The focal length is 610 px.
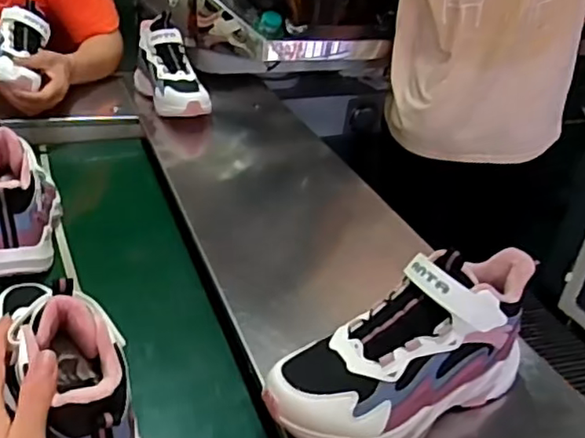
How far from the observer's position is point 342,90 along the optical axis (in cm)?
161.8

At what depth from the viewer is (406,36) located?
1169 millimetres

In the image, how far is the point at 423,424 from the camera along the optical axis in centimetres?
51.8

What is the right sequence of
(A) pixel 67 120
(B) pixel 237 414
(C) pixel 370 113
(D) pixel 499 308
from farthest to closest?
(C) pixel 370 113 → (A) pixel 67 120 → (B) pixel 237 414 → (D) pixel 499 308

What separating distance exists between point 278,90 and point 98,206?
0.644 metres

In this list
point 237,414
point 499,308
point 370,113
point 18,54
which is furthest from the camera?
point 370,113

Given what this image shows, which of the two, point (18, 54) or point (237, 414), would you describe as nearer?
point (237, 414)

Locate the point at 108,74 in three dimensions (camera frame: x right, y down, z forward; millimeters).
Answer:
(-349, -275, 1151)

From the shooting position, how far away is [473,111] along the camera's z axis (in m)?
1.170

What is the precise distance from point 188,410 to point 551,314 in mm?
1674

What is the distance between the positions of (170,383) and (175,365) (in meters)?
0.028

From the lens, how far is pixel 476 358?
530mm

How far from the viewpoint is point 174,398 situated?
0.575m

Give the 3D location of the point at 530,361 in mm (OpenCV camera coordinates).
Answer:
(238, 143, 622)

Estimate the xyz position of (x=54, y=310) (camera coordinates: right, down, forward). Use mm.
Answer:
(-179, 69, 453)

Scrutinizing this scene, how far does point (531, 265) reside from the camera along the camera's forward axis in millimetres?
550

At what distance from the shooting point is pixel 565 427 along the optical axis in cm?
55.0

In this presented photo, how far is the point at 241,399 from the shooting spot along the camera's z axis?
1.944ft

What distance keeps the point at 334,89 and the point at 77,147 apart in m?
0.793

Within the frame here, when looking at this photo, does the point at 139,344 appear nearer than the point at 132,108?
Yes

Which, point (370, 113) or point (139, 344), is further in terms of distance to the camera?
point (370, 113)

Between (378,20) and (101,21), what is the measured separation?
1.821 ft

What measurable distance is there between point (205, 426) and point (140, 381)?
0.079 metres
